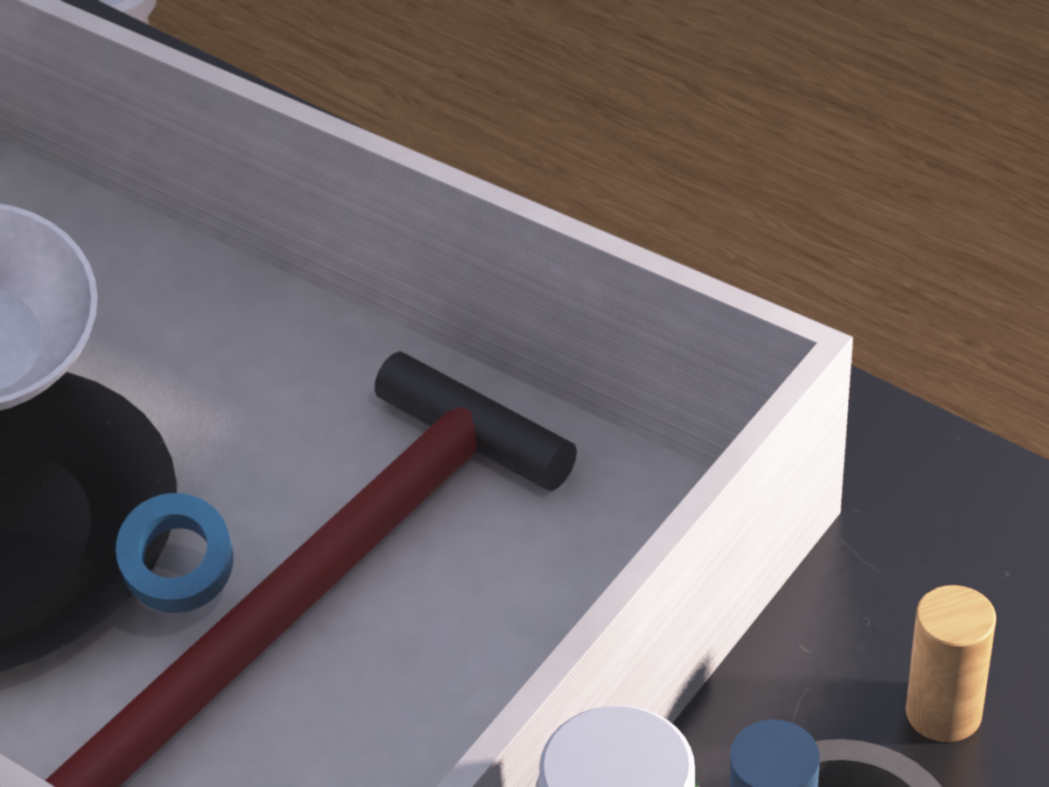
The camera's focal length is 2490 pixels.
### Who is nearer to the camera, the point at 184,198 or the cylinder at 949,663?
A: the point at 184,198
B: the cylinder at 949,663
B

### Which has the lower depth value, the point at 198,380 or the point at 799,221?
A: the point at 799,221
B: the point at 198,380
B

### Measure the straight-line distance from the cylinder at 949,663 to the hammer at 324,558.
A: 0.3 m
B: 0.1 m
A

### Is the gap between the camera and the hammer at 324,558 smaller than 0.6 m?
A: Yes
B: No
B

